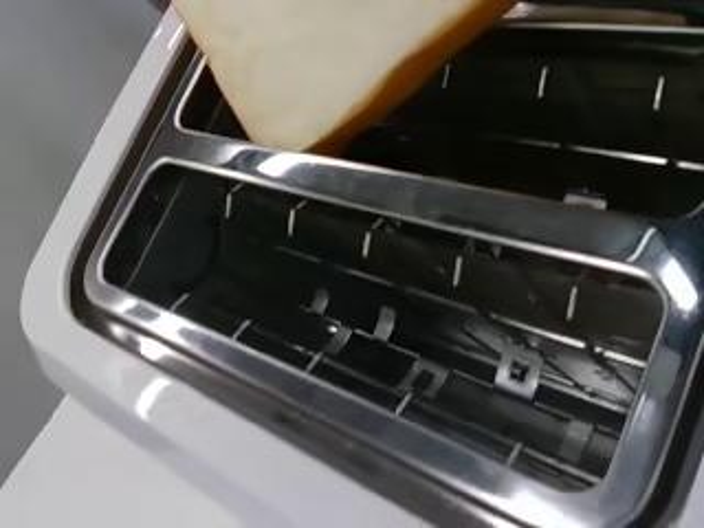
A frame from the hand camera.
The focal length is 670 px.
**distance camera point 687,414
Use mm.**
101 mm.

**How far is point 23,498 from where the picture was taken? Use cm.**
46.8 cm.

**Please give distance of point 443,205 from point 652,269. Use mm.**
43 mm.

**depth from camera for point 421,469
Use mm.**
118 mm.

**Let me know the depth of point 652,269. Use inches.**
4.4 in.

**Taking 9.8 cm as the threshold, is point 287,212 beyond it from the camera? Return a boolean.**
True

